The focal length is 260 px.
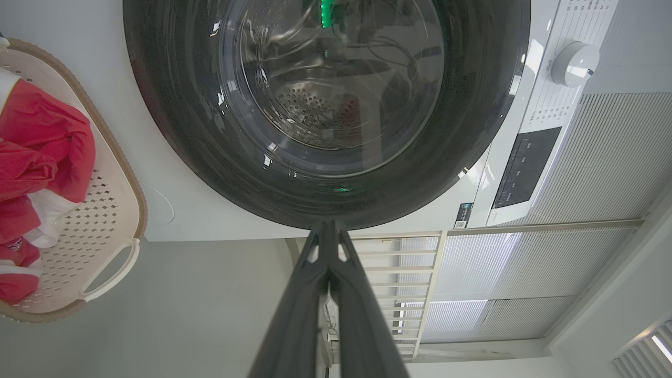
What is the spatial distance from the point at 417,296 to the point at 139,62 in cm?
224.4

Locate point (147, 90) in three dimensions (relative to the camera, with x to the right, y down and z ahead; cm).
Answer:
(-24.9, -12.4, 32.5)

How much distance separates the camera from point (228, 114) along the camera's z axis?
367 millimetres

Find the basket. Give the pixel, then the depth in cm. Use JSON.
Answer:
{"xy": [121, 210], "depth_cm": 39.7}

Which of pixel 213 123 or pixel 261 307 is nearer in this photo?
pixel 213 123

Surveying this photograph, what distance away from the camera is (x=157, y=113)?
0.34m

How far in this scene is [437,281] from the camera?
201.4 cm

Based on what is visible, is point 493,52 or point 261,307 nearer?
point 493,52

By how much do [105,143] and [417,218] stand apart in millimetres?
516

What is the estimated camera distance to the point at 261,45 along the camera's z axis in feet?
1.19

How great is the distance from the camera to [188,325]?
2.226 ft

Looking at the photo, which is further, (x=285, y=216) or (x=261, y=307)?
(x=261, y=307)

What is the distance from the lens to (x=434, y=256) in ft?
6.27

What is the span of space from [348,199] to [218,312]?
702mm

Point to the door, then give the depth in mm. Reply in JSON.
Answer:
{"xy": [336, 189], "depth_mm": 421}

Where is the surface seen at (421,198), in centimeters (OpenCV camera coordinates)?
(13.3, 2.2, 40.0)

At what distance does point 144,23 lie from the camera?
28.5cm

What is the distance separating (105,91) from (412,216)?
533mm

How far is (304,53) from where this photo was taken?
370 mm
